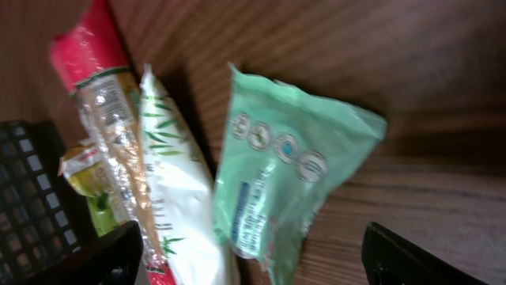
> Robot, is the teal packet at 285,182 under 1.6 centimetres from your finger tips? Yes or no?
No.
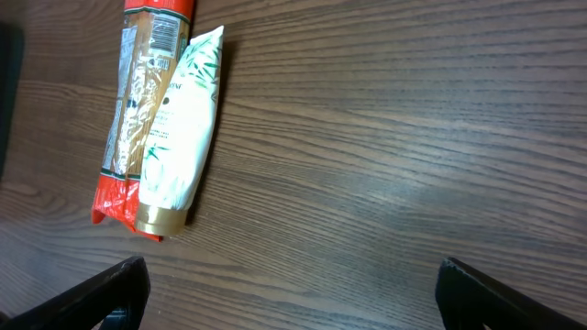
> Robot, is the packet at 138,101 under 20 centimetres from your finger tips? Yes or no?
No.
